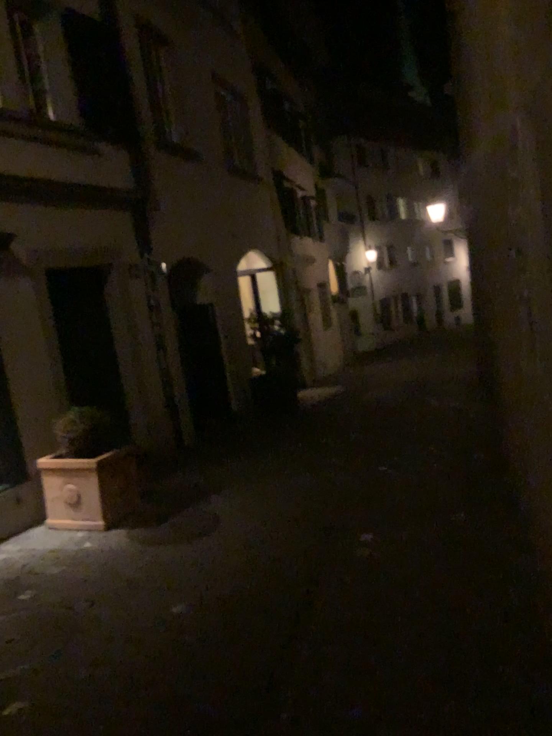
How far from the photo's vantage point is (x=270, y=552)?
4.03m

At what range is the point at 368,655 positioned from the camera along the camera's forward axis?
271 centimetres

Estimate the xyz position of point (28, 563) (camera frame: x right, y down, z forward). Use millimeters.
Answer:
(-1702, 1409, 4281)

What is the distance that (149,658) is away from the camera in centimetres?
291

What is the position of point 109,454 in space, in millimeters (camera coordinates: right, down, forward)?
(-1310, 747, 4898)

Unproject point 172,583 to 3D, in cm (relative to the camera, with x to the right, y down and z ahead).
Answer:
(-61, 134, 371)

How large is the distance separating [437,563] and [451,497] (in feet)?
3.66

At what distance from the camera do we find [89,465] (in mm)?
4758

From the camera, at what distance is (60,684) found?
9.18 feet

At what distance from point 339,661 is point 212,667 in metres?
0.57

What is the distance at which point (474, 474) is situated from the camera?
16.3ft

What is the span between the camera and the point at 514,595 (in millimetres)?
2971

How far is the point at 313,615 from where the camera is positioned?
3.14 meters

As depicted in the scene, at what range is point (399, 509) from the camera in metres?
4.49
